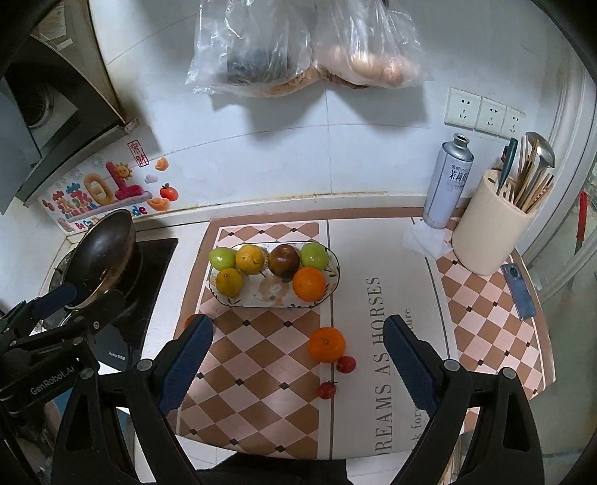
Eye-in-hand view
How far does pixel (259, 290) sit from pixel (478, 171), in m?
0.644 m

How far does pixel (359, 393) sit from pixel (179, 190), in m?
0.646 m

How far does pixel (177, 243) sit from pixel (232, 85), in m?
0.480 m

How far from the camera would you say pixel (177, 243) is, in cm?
60.6 cm

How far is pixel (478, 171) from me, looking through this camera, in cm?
45.2 cm

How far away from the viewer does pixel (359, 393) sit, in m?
0.332 m

